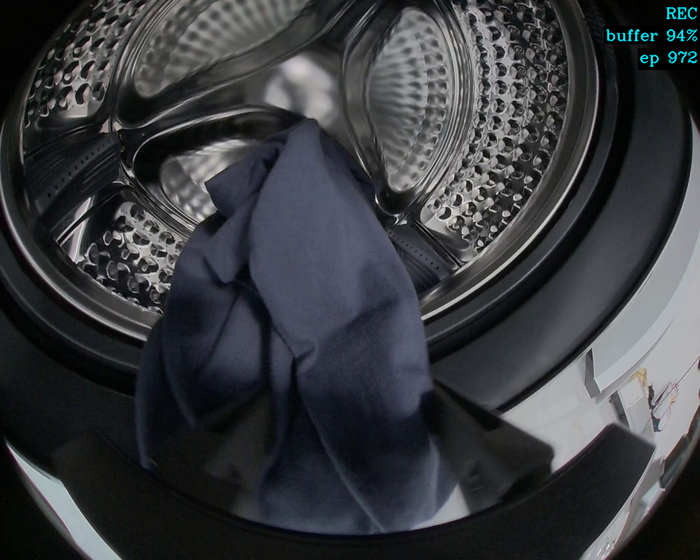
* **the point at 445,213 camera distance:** 0.27 meters
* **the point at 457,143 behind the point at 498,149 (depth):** 0.05 meters
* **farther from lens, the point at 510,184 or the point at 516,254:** the point at 510,184
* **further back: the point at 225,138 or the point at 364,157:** the point at 364,157
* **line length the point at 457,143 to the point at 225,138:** 0.33 meters
